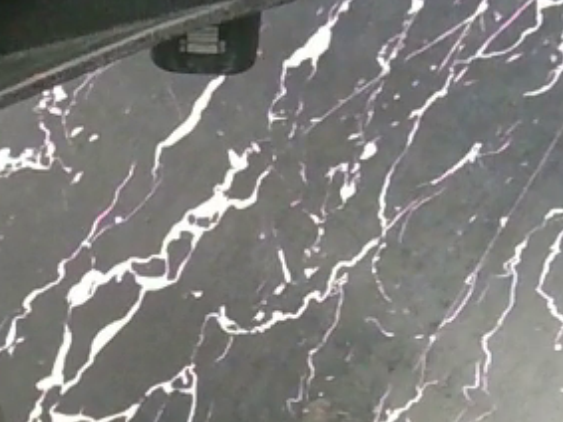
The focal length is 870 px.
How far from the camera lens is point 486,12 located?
427mm

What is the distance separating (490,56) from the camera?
416 millimetres

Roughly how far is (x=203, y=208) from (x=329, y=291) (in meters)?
0.077

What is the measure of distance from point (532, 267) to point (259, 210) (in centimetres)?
12.2

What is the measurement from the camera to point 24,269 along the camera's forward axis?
41.9 cm

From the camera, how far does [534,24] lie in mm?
418

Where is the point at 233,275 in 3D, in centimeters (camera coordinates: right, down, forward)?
(-2.3, 3.0, 39.1)

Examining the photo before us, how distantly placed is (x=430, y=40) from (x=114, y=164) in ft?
0.538

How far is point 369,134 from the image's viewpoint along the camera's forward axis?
0.410m

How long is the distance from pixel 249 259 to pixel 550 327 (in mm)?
130

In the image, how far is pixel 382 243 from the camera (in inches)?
15.04

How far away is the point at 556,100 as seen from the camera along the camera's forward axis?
396 mm

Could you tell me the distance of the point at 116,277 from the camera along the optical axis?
0.404 metres

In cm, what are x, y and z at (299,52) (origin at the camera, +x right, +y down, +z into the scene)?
(0.7, -7.7, 44.2)

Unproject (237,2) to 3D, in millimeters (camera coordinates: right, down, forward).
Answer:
(-9, -40, 175)

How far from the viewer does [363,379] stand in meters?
0.354
